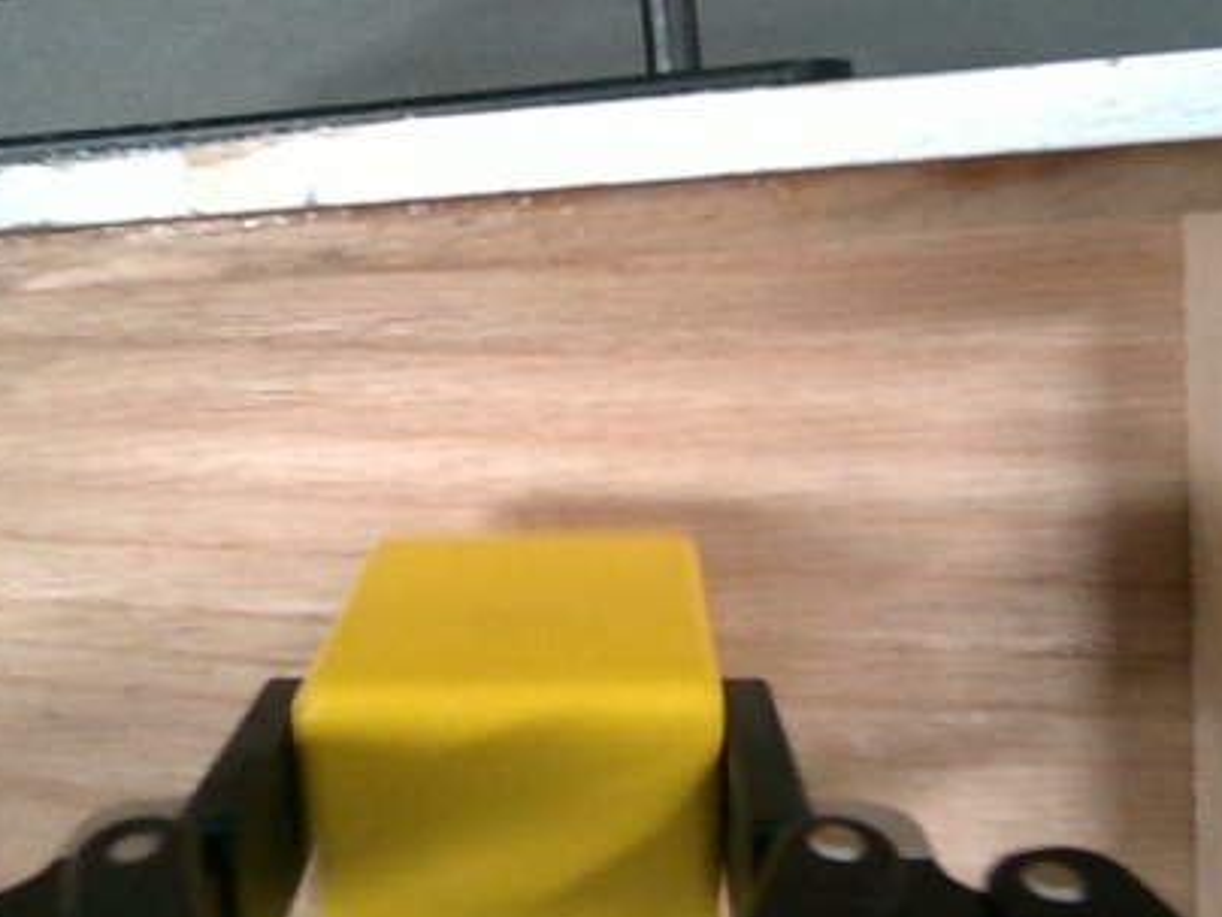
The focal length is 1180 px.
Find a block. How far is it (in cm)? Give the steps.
Pixel: (509, 700)
Edges: (308, 796), (716, 789)
Span in pixels = sqrt((716 - 308)**2 + (796 - 789)**2) = 408 px
Actual span ~ 4.8 cm
Depth = focal length * actual span / span in pixels = 1180 * 4.8 / 408 = 13.9 cm
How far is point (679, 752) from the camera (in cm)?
13.5
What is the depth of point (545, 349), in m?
0.19
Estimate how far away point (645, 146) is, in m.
0.13
